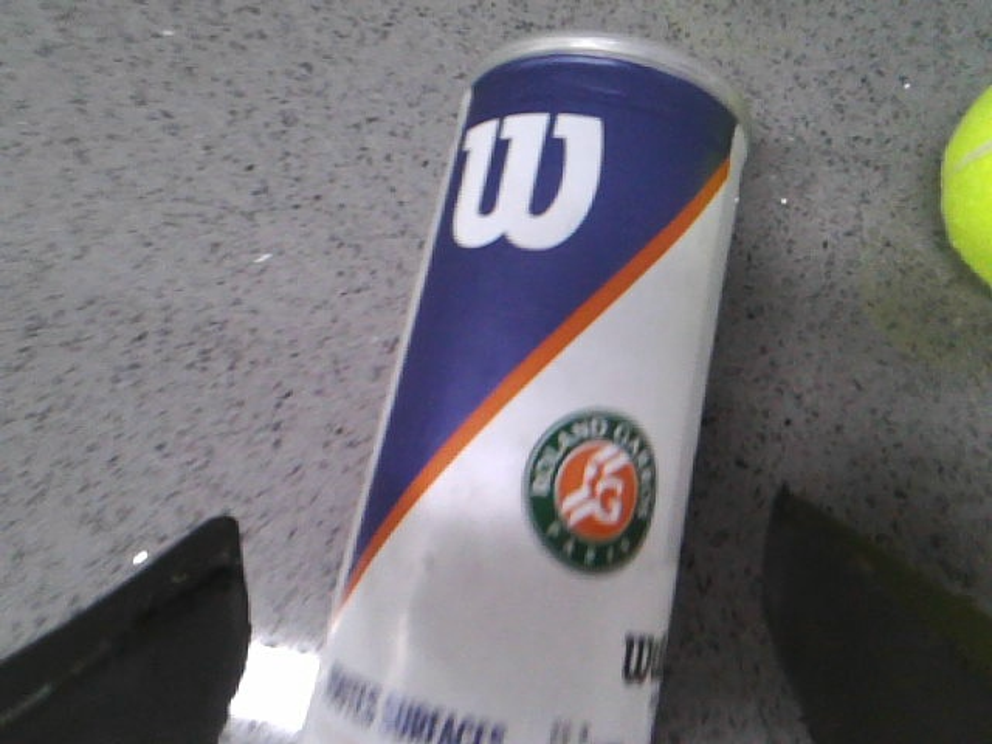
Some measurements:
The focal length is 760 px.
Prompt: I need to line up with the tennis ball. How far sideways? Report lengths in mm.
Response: right: 112 millimeters

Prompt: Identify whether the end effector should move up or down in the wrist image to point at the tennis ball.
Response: up

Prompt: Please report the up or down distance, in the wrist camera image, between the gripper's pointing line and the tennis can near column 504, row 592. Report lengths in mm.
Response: down: 20 millimeters

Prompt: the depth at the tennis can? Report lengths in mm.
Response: 141 millimeters

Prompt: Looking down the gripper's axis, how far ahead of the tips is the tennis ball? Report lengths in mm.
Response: 94 millimeters

